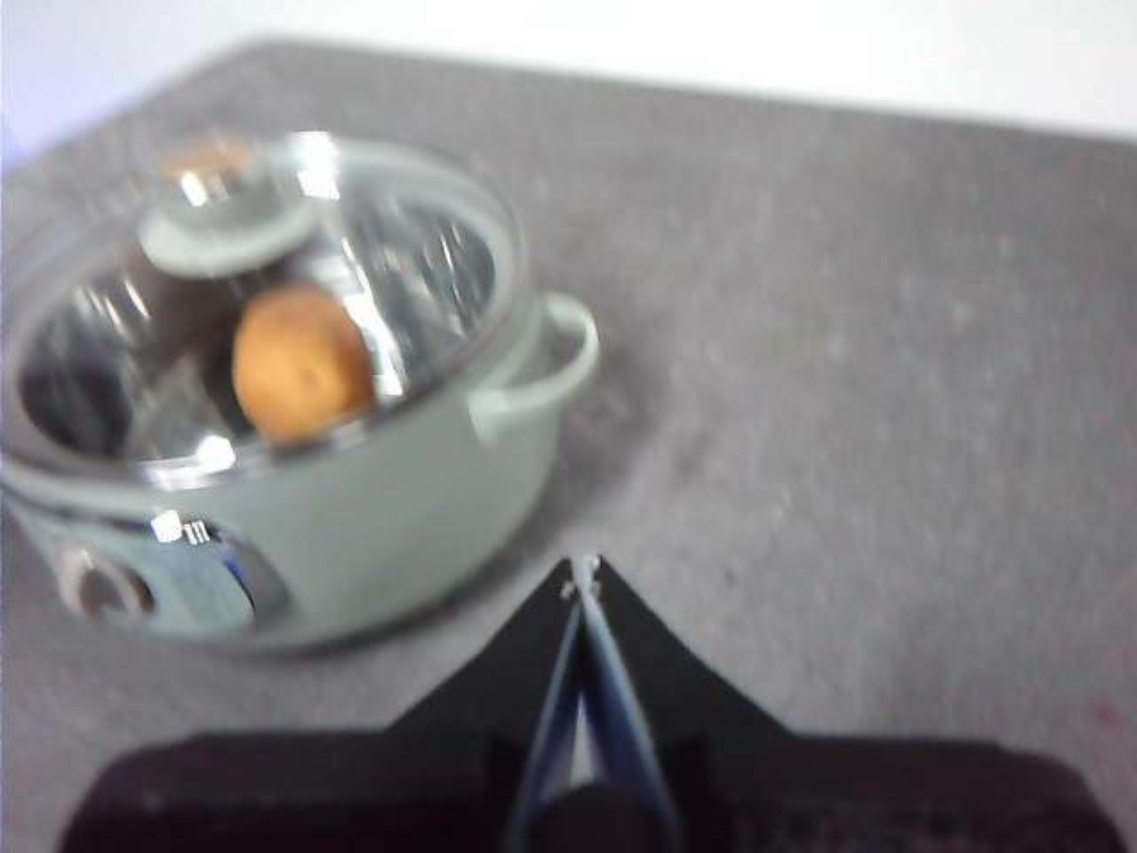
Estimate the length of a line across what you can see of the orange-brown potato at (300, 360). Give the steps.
Actual span ≈ 6.3 cm
Opposite edges: (235, 393), (359, 331)
Apparent span = sqrt((359 - 235)^2 + (393 - 331)^2) = 139 px
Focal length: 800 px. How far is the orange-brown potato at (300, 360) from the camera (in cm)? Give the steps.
Distance from the camera = focal length * actual span / apparent span = 800 * 6.3 / 139 = 36.3 cm
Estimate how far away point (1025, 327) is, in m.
0.490
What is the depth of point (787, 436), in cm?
44.6
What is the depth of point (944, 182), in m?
0.612
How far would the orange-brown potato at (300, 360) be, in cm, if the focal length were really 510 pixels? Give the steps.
Distance from the camera = focal length * actual span / apparent span = 510 * 6.3 / 139 = 23.1 cm
